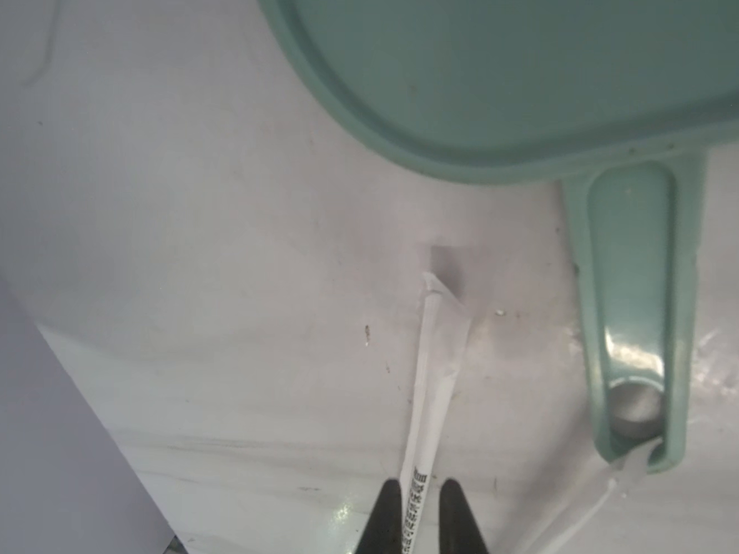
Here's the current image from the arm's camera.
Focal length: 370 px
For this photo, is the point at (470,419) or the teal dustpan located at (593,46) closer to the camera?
The teal dustpan located at (593,46).
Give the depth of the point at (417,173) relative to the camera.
85 mm.
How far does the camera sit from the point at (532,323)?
90 mm.
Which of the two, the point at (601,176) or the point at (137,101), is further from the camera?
The point at (137,101).
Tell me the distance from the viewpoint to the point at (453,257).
91 mm.
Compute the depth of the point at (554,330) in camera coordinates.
88 mm.
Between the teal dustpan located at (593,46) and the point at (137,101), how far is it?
112 mm.
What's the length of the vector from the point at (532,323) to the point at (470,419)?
44 mm.
